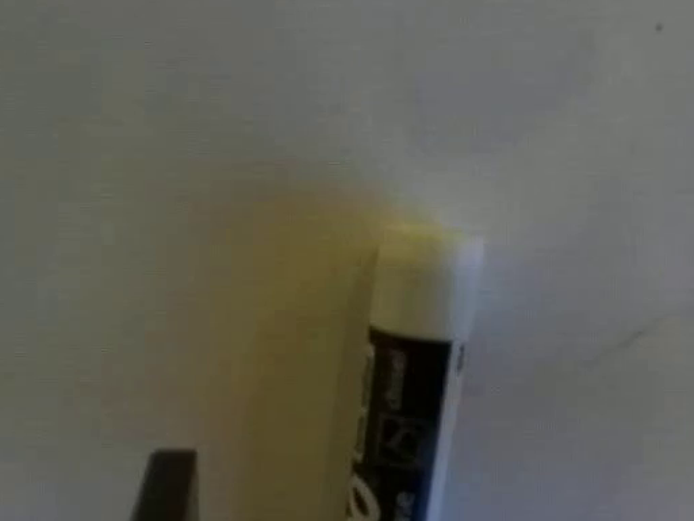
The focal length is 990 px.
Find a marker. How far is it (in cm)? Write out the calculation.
Location: (428, 256)
Endpoints: (351, 457), (443, 472)
Size in the image = sqrt((443 - 351)^2 + (472 - 457)^2) = 93 px
True size: about 1.7 cm
Distance from the camera = focal length * true size / size in the image = 990 * 1.7 / 93 = 18.1 cm
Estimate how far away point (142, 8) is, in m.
0.18
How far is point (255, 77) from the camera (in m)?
0.18
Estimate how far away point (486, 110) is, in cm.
18.4
